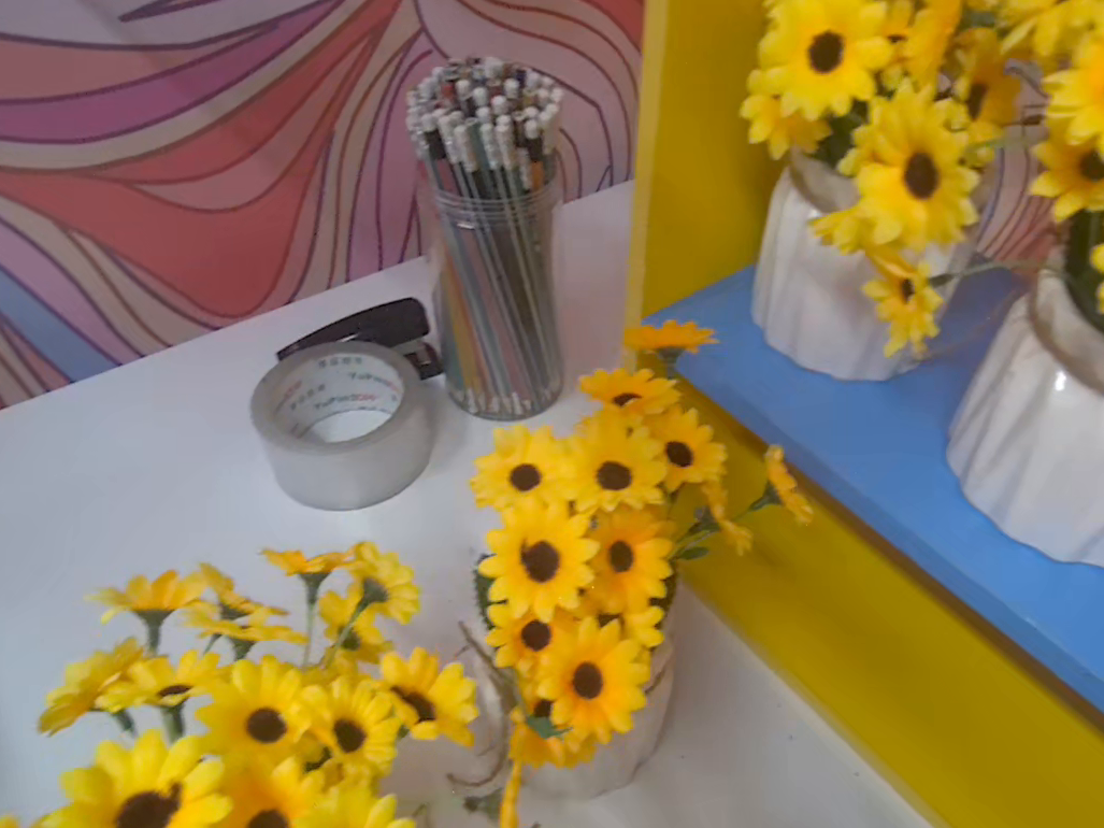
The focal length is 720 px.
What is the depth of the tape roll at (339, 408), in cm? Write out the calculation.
True size ≈ 10.5 cm
Opposite edges: (314, 348), (378, 502)
Size in pixels = sqrt((378 - 314)^2 + (502 - 348)^2) = 167 px
Depth = focal length * true size / size in pixels = 720 * 10.5 / 167 = 45.3 cm
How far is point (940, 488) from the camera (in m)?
0.30
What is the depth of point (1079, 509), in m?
0.26
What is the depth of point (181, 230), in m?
0.52
